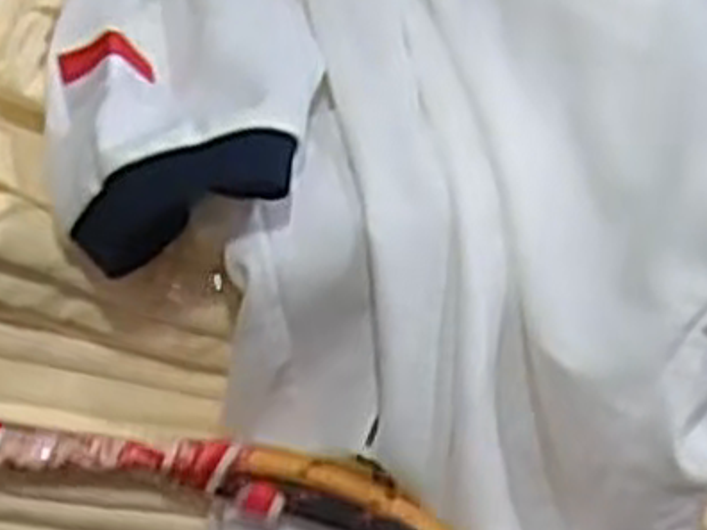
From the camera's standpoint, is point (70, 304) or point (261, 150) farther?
point (70, 304)

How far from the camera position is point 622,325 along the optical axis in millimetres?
555

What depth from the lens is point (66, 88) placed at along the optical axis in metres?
0.559

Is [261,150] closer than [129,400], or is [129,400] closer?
[261,150]

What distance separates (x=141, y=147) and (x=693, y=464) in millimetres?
257

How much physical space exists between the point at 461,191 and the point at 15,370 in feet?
0.755

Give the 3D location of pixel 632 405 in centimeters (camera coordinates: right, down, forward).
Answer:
(11.0, 5.6, 56.0)

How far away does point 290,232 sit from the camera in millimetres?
572

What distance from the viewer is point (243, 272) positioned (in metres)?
0.570

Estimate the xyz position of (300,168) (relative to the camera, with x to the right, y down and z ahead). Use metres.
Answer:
(-0.022, -0.039, 0.561)

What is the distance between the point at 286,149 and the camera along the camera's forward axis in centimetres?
54.0

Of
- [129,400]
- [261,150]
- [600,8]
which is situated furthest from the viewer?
[129,400]

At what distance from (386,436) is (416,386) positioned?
0.094ft

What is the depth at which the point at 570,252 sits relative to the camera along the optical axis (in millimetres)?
557

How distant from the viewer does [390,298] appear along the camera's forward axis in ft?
1.899

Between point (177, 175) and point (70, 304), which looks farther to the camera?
point (70, 304)

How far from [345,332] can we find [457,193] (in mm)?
83

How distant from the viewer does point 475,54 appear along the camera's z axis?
58.7cm

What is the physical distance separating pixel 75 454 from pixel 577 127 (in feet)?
0.891

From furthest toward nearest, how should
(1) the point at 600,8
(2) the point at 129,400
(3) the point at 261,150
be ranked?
1. (2) the point at 129,400
2. (1) the point at 600,8
3. (3) the point at 261,150

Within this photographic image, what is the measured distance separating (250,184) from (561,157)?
0.414 ft

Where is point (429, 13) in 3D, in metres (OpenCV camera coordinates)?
(0.032, -0.108, 0.593)

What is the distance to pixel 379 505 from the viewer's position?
0.607 meters
